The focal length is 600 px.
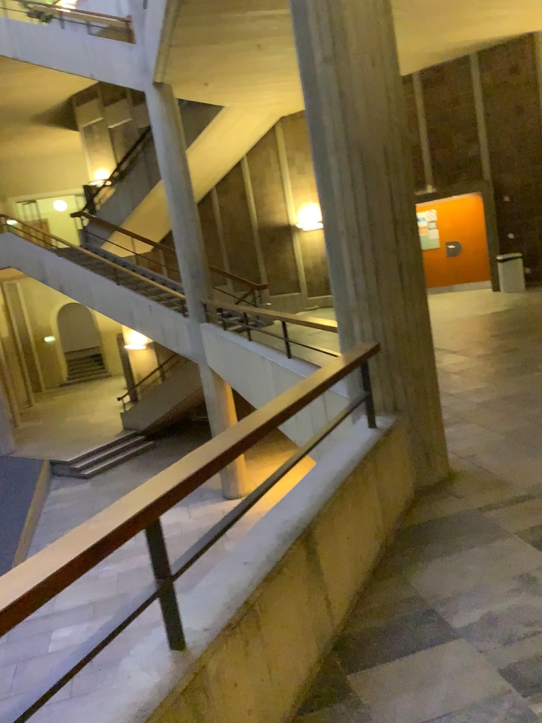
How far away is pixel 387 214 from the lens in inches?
126

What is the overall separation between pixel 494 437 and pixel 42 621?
3.45 m

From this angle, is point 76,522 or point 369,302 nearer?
point 76,522

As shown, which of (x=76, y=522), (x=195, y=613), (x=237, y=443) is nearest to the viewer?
(x=195, y=613)

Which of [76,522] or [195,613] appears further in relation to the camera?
[76,522]

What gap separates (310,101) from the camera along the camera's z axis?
3166 millimetres

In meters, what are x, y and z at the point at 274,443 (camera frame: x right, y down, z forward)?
(0.02, 0.35, 2.32)

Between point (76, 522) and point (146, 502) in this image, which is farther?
point (76, 522)

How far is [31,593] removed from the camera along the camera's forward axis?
1.16 metres

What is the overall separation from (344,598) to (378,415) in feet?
3.72

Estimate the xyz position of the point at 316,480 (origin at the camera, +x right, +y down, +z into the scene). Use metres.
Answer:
(0.20, 0.55, 2.59)

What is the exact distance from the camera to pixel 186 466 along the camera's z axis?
5.58 feet

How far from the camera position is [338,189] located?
3.22 meters

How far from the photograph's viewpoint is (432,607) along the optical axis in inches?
93.2

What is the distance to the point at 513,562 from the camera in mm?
2594

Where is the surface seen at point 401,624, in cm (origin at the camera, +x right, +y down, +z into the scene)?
(50, 104, 230)

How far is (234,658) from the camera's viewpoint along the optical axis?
1.71m

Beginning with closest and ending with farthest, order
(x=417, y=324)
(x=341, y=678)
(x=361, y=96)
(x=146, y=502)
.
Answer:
1. (x=146, y=502)
2. (x=341, y=678)
3. (x=361, y=96)
4. (x=417, y=324)

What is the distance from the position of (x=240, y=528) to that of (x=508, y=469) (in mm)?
2026

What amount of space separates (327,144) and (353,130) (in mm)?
151

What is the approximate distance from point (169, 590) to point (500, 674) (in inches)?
45.5

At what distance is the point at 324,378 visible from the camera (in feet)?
8.36

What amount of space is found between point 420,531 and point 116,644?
1.83 metres
